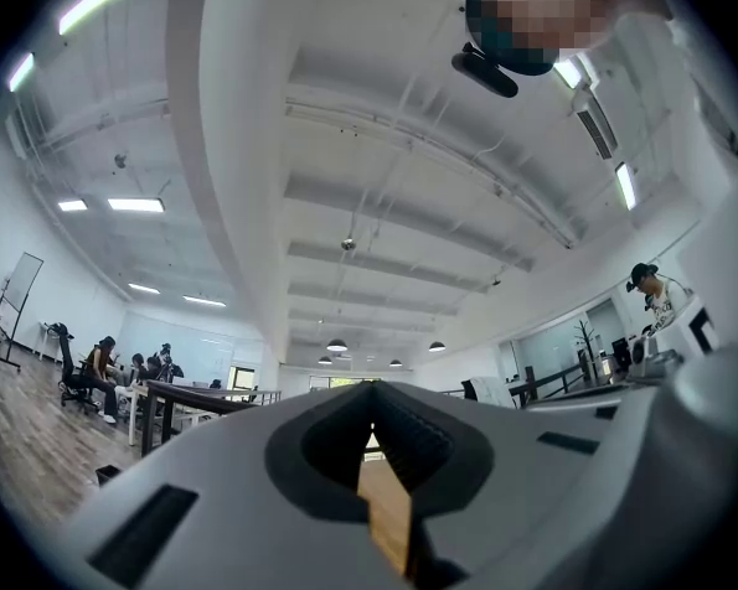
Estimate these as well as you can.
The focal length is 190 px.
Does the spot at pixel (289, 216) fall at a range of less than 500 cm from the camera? yes
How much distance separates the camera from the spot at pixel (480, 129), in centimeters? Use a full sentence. The estimated depth of the spot at pixel (480, 129) from the camera is 146.5 cm.
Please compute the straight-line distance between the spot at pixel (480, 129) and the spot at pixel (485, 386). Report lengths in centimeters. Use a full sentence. The segment joining the spot at pixel (480, 129) and the spot at pixel (485, 386) has a length of 251.9 cm.
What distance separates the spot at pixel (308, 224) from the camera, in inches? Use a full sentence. The spot at pixel (308, 224) has a depth from the camera of 120.9 in.
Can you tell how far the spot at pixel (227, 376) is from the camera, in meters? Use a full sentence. The spot at pixel (227, 376) is at a depth of 4.132 m.
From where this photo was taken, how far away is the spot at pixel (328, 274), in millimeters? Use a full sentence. The camera is separated from the spot at pixel (328, 274) by 4327 mm.
